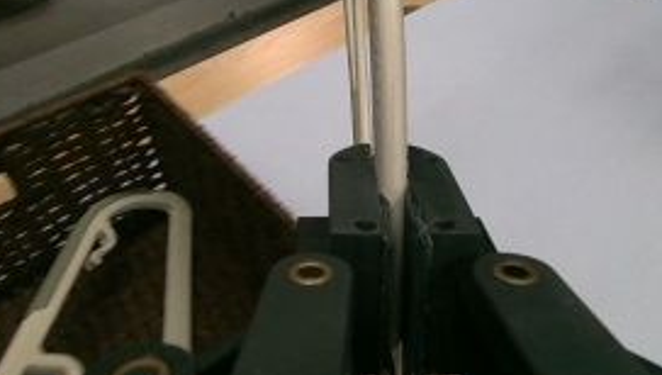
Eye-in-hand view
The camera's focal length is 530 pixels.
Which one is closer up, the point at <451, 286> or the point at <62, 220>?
The point at <451, 286> is nearer.

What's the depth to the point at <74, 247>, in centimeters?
Around 31.2 cm.

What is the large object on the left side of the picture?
A brown wicker basket

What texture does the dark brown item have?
It has a woven texture with small gaps that let light through.

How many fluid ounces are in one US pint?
16 fluid ounces

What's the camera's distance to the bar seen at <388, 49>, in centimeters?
8.6 cm from the camera.

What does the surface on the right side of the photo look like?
It is a plain, smooth, pale grey surface.

